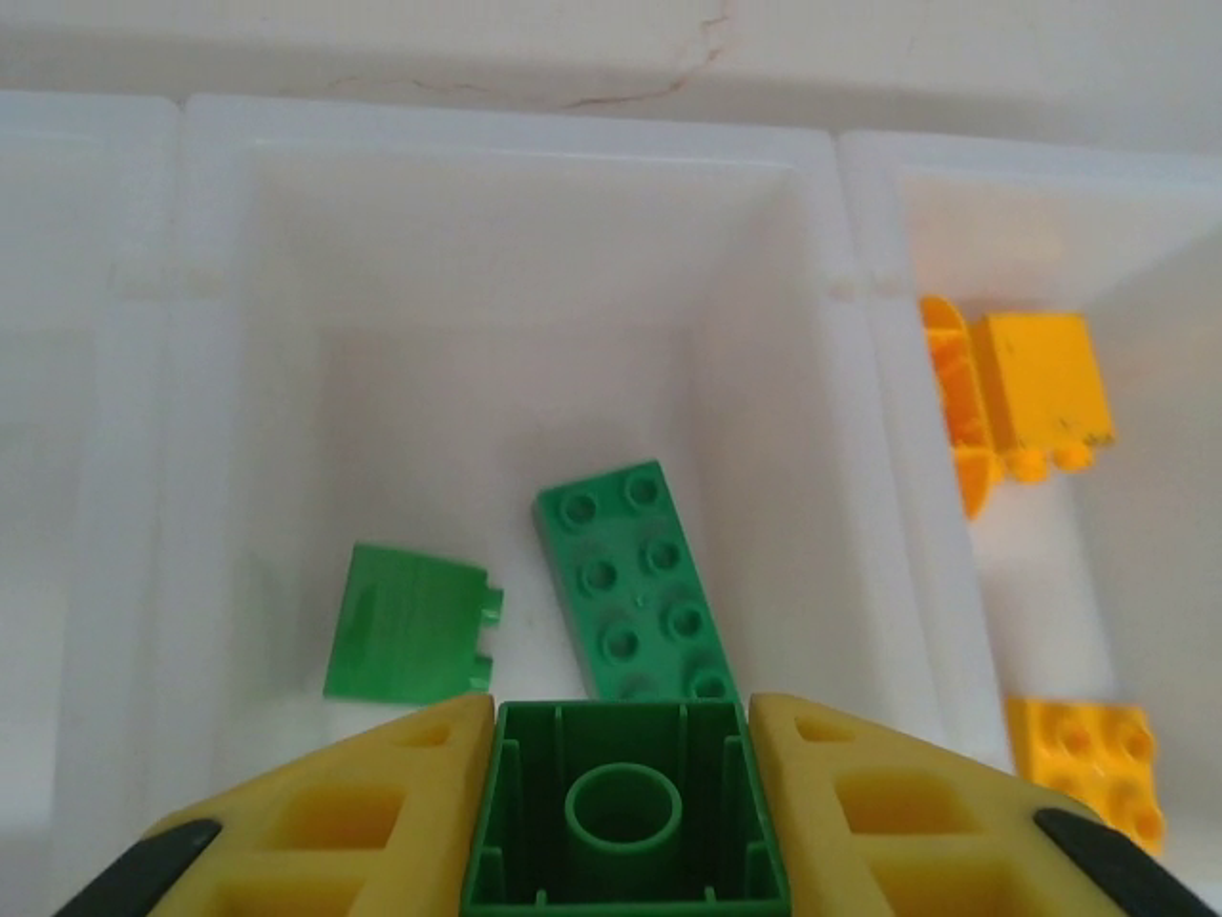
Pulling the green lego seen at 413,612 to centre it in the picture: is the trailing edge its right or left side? left
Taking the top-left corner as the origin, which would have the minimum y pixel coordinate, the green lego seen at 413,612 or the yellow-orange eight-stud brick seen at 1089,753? the green lego
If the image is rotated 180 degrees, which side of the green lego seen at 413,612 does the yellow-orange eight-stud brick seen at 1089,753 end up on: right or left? left
